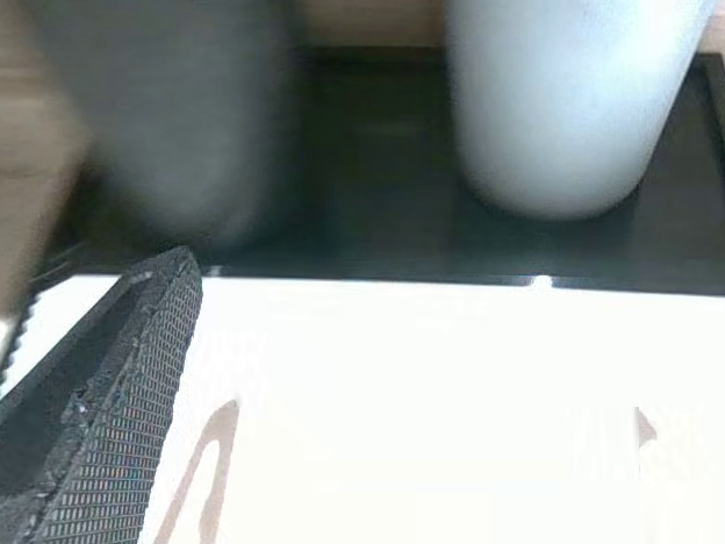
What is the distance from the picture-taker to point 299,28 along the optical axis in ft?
0.666

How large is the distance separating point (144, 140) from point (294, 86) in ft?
0.137

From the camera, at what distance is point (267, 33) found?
0.616 ft

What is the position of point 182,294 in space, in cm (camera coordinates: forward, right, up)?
(11.6, -2.7, -0.4)

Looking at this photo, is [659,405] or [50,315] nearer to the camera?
[659,405]

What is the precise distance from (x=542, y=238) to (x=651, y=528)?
9.2 centimetres

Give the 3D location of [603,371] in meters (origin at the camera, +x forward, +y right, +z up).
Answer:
(0.200, 0.065, -0.027)

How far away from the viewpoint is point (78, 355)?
0.310ft

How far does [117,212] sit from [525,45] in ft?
0.453

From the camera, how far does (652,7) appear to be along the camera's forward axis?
184 mm

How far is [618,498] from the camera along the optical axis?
179 mm

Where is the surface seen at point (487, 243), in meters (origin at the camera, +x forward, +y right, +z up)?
(0.230, 0.038, 0.008)

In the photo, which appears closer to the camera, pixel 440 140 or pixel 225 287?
pixel 225 287

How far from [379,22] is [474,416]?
16.6 centimetres

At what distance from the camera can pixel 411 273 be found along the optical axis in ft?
0.740

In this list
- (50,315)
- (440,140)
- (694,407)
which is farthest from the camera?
(440,140)

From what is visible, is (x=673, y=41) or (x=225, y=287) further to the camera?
(x=225, y=287)

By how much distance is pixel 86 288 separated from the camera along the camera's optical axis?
234mm

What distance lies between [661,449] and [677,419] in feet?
0.033

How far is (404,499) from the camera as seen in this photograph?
0.184 metres

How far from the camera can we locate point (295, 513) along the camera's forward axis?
185 millimetres

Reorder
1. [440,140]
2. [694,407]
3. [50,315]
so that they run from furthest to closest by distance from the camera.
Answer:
[440,140]
[50,315]
[694,407]

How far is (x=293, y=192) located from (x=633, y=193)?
0.357 feet
